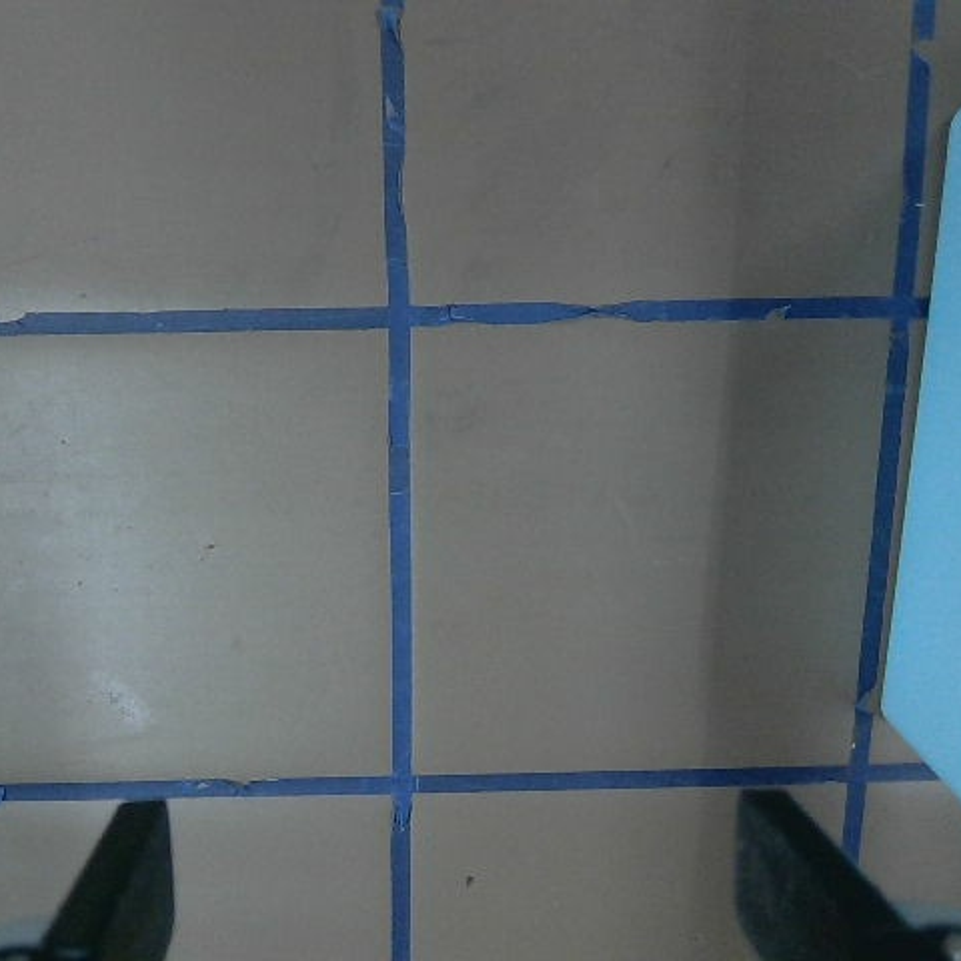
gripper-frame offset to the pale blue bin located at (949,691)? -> Move the gripper 24.3 centimeters right, 6.5 centimeters down and 25.0 centimeters forward.
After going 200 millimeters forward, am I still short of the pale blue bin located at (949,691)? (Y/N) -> Y
